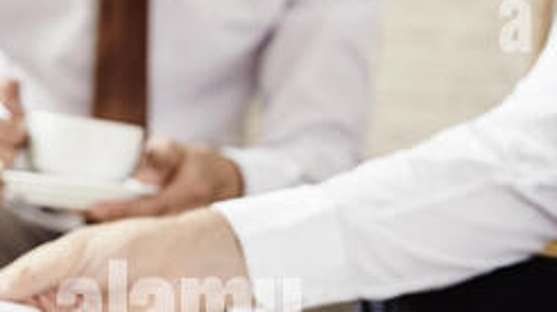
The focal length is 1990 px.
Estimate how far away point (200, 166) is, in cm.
177.1
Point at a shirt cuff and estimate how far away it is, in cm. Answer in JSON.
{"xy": [288, 249], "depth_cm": 135.0}
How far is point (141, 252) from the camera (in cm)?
126.0
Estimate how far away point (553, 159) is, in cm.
143.3
